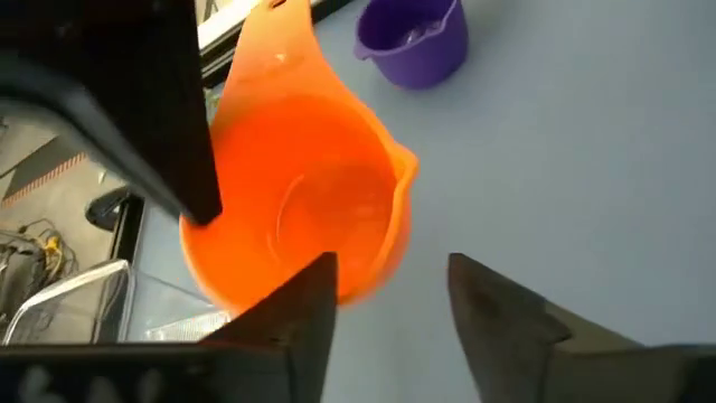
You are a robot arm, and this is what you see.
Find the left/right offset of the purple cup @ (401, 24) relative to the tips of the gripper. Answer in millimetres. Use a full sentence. The TCP must translate sideways to align with the purple cup @ (401, 24), by 23 mm right.
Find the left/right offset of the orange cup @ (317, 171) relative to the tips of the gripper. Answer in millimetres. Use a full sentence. The TCP must translate sideways to align with the orange cup @ (317, 171), by 29 mm left.
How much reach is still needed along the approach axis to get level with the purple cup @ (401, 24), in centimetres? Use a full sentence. Projected onto the approach axis, the distance from the fingertips to the purple cup @ (401, 24) comes to 24.8 cm.
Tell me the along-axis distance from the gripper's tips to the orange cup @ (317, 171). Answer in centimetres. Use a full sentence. Along the tool axis, the orange cup @ (317, 171) sits beyond the tool tip by 5.0 cm.
